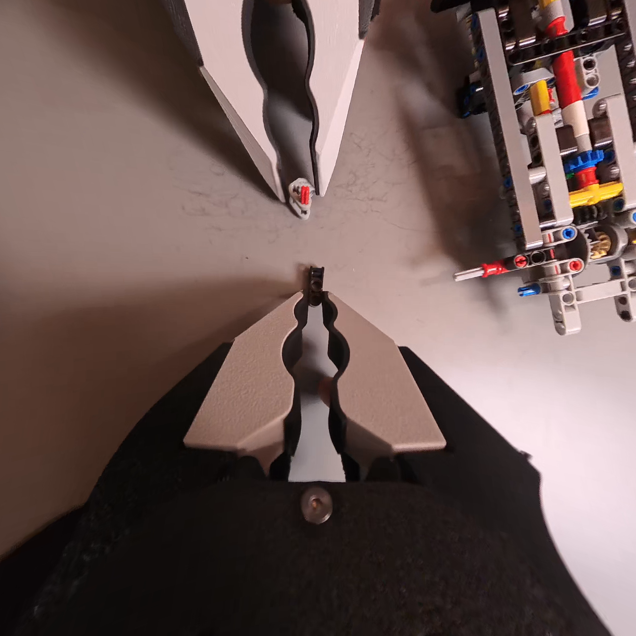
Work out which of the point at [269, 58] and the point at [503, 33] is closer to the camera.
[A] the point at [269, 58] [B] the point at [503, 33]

[B] the point at [503, 33]

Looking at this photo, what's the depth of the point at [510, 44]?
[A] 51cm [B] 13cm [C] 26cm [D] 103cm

[B] 13cm

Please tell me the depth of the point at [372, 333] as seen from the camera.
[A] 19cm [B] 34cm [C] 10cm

[C] 10cm

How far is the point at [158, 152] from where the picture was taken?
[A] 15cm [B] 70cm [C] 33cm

[A] 15cm

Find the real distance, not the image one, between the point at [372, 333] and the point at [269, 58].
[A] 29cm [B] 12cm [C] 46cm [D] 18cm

[D] 18cm

